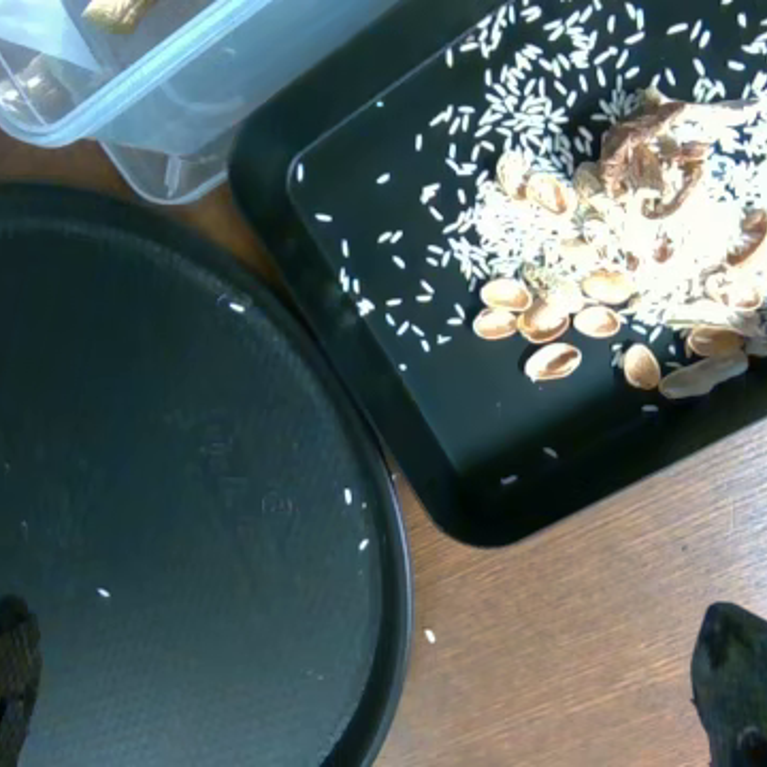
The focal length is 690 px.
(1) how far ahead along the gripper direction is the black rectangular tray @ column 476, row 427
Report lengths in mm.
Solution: about 188 mm
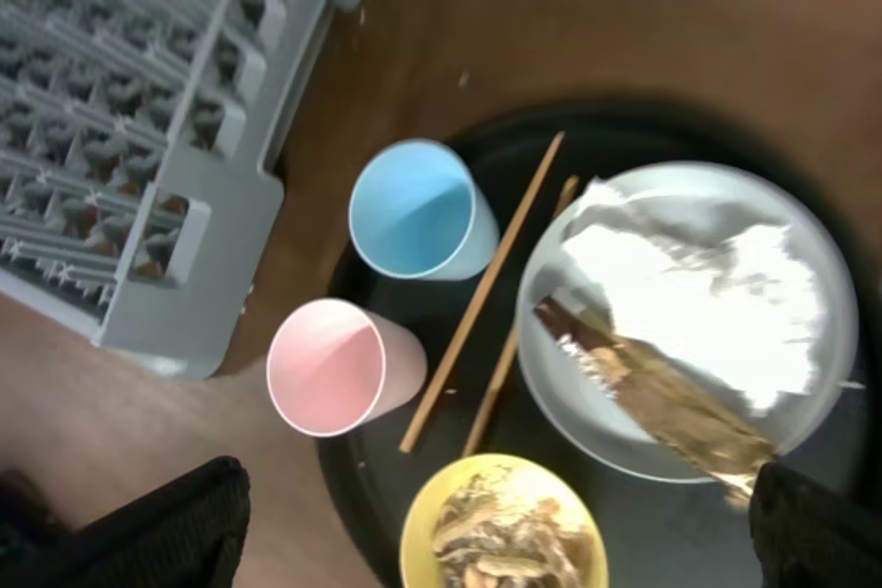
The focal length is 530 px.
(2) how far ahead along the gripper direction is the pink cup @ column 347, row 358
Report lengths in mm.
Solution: about 221 mm
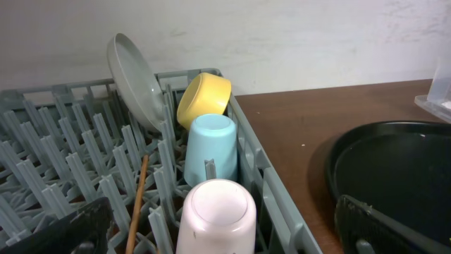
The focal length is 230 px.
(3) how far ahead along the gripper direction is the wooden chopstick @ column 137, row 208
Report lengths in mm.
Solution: about 138 mm
